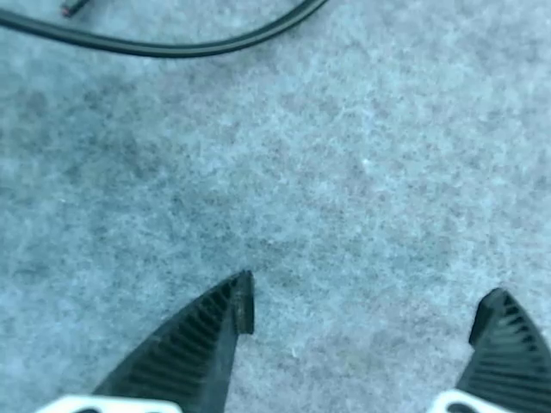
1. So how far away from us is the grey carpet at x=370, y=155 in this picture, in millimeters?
122 millimeters
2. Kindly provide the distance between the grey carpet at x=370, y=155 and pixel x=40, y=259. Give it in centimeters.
10.1 centimeters
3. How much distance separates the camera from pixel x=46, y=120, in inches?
4.3 inches
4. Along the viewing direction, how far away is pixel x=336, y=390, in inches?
4.8 inches
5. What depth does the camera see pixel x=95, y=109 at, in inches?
4.3 inches
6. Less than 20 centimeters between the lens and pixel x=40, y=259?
yep
